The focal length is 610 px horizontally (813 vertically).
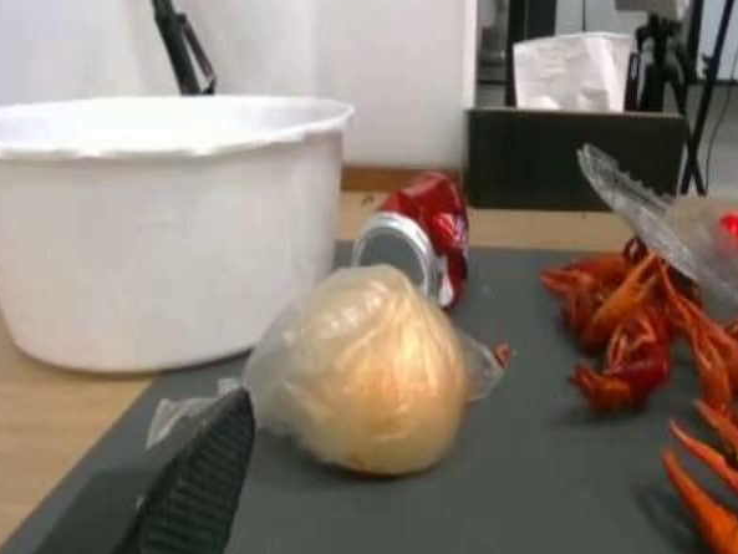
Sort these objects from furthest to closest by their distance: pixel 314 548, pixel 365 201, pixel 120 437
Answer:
pixel 365 201
pixel 120 437
pixel 314 548

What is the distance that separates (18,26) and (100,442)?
0.655 meters

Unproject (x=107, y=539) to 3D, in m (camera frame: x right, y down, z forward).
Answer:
(-0.033, 0.025, 0.080)

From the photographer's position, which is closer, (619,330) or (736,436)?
(736,436)

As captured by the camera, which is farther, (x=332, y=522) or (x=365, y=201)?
(x=365, y=201)

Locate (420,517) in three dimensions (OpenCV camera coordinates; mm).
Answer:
(19, 65, 214)

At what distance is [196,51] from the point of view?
61.9 centimetres

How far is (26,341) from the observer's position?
32.9 centimetres

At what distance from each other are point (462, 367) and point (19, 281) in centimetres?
21.6

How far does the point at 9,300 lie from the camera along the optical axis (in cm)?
32.3

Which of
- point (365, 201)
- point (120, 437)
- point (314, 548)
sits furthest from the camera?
point (365, 201)

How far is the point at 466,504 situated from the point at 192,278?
0.534 feet

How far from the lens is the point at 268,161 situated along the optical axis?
0.305 metres

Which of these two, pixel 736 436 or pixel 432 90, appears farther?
pixel 432 90

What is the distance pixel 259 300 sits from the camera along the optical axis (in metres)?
0.331

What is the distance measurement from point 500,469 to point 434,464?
27 mm

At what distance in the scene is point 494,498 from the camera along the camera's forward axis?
0.721 feet

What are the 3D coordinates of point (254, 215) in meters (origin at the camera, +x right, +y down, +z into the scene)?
(-0.055, -0.022, 0.311)

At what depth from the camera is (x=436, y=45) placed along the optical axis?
66.1 cm

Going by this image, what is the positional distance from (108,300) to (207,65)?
1.144 feet

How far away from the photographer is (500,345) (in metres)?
0.332

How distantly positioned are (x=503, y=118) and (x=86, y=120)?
36.2 cm

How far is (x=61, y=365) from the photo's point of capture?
327mm
